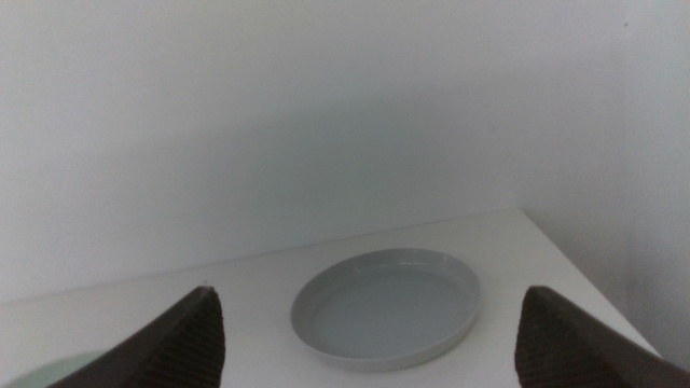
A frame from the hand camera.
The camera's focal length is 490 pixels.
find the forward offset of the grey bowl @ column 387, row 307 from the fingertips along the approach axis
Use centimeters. Approximately 31.7 cm.
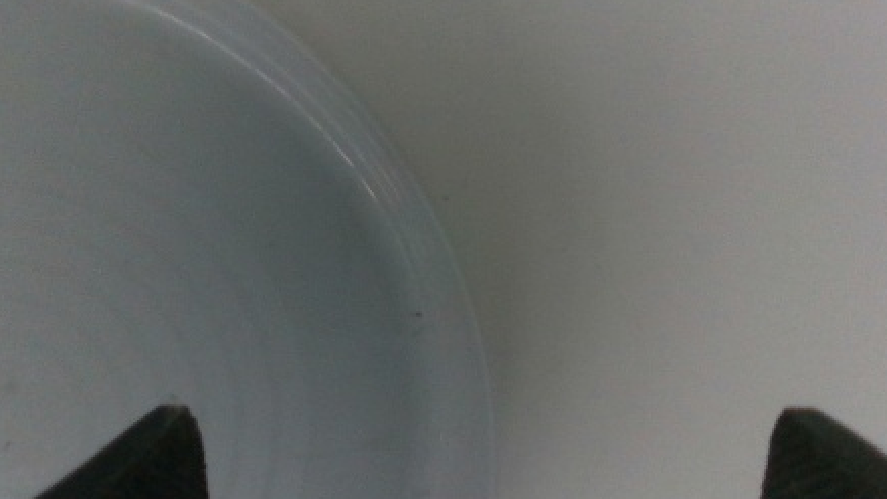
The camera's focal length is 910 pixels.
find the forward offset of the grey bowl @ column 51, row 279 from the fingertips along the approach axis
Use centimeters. Approximately 6.1 cm.
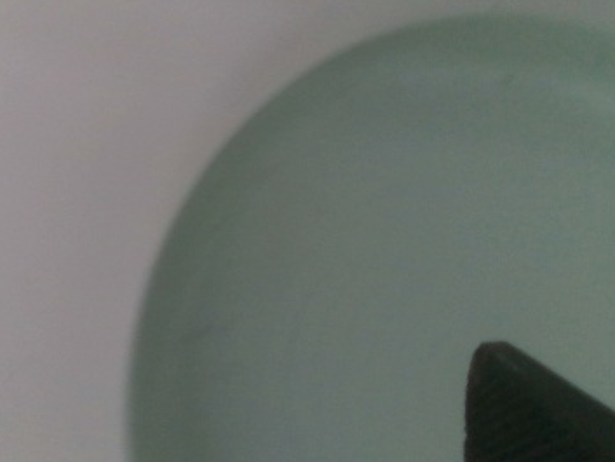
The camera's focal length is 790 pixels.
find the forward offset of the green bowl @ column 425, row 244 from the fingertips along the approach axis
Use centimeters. Approximately 10.1 cm.
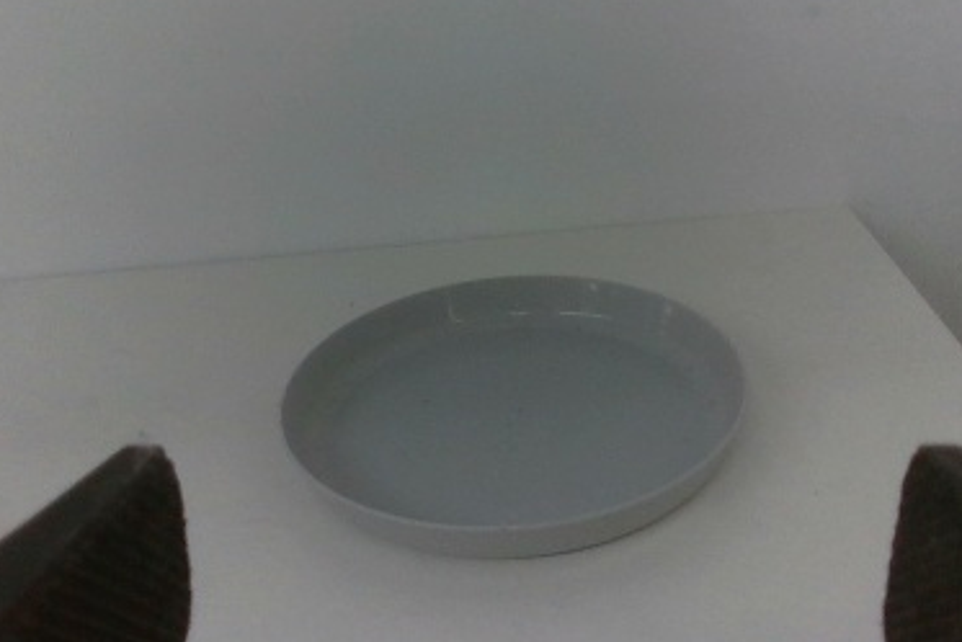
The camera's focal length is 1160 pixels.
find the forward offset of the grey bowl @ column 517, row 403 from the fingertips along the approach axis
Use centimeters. Approximately 33.6 cm.
